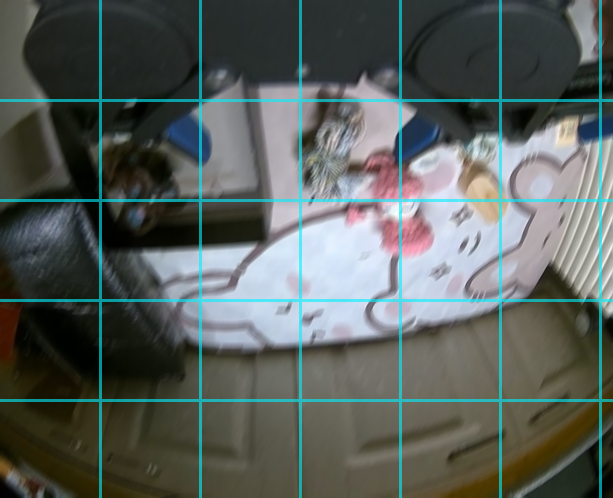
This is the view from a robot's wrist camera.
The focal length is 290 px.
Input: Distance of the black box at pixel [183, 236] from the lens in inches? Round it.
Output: 11 inches.
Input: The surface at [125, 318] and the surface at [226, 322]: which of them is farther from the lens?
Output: The surface at [226, 322].
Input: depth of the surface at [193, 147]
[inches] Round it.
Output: 4 inches.
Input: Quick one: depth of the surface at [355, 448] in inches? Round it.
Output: 13 inches.
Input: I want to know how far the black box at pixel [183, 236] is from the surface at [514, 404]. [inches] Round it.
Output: 22 inches.
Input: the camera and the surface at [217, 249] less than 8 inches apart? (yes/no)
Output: No.
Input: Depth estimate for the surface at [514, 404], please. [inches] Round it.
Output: 12 inches.
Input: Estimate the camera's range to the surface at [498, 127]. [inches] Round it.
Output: 3 inches.
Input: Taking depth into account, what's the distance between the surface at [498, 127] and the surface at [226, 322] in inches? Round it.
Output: 18 inches.
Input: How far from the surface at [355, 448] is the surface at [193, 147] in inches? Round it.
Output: 17 inches.
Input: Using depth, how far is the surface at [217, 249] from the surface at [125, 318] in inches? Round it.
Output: 7 inches.
